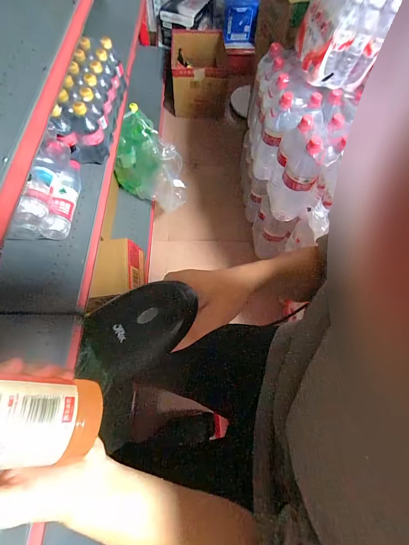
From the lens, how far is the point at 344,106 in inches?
34.46

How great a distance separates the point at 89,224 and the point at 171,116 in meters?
1.333

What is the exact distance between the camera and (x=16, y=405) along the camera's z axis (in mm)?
210

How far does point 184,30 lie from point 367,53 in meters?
1.429

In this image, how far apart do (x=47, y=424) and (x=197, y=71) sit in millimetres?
1728

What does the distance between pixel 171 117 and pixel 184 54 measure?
53.7cm

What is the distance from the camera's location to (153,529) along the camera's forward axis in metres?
0.277

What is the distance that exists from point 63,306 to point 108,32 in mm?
2260

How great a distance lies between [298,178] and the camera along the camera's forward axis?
32.32 inches

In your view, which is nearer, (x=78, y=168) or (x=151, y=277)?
(x=78, y=168)

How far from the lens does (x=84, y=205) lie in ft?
2.491

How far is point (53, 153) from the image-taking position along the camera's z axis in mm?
664

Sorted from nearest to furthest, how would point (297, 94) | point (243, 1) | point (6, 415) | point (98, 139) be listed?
point (6, 415)
point (98, 139)
point (297, 94)
point (243, 1)

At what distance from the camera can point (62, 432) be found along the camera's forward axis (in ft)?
0.741

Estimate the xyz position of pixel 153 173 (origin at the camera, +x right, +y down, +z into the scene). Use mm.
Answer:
(-222, -438, 1172)

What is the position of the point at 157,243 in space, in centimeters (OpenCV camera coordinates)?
(-22.4, -15.5, 132.7)

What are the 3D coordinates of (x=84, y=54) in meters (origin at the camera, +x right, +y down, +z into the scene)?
(-0.346, -0.636, 0.755)

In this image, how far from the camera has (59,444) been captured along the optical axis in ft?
0.737

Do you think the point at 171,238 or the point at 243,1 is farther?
the point at 243,1

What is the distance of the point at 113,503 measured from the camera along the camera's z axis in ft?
0.886

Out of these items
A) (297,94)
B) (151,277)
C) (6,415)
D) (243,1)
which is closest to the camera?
(6,415)
